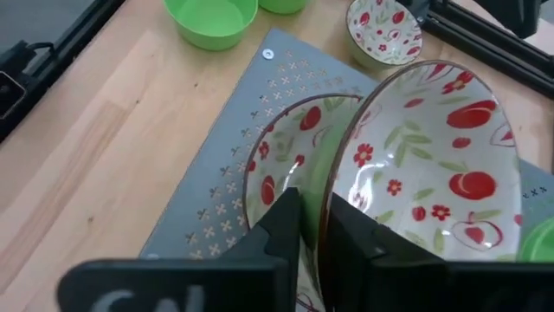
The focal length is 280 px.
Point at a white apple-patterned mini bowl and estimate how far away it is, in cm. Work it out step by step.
Location: (385, 43)
Opposite edges: (349, 34), (421, 34)
Size in pixels = 421 − 349 = 72 px
Actual size ≈ 11.1 cm
Depth = focal length × actual size ÷ size in pixels = 280 × 11.1 ÷ 72 = 43.2 cm
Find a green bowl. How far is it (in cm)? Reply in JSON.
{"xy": [212, 21], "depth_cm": 42.9}
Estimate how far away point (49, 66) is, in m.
0.358
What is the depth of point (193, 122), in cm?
39.1
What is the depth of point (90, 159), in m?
0.339
